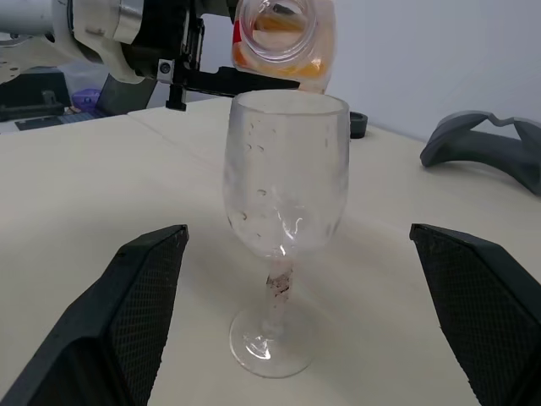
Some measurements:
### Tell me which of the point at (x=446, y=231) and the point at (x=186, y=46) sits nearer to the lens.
the point at (x=446, y=231)

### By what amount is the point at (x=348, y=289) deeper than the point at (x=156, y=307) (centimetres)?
21.1 centimetres

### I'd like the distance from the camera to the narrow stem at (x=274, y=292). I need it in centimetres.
22.3 centimetres

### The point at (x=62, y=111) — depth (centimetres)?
101.6 centimetres

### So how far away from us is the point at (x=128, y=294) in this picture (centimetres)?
6.3 centimetres

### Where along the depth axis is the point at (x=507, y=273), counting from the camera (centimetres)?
6.7 centimetres

